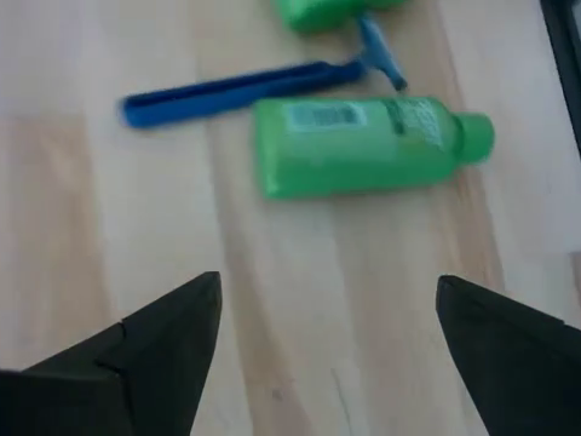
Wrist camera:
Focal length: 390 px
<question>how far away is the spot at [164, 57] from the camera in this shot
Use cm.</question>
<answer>16cm.</answer>
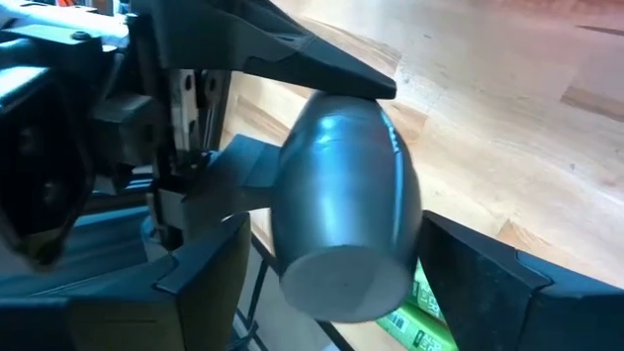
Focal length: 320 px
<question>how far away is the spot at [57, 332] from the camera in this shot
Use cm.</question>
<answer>3cm.</answer>
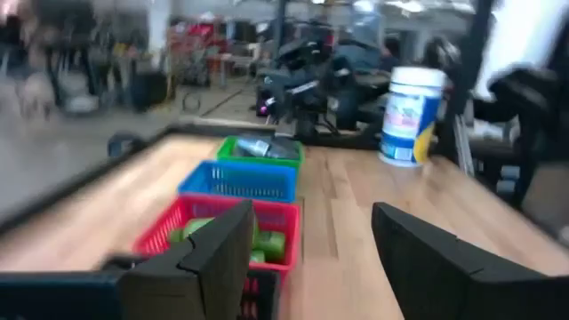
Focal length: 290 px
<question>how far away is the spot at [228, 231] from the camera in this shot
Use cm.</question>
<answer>8cm.</answer>
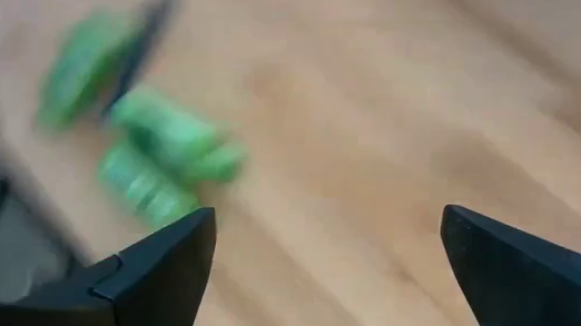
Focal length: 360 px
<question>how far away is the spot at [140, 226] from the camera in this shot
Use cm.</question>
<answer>29cm.</answer>
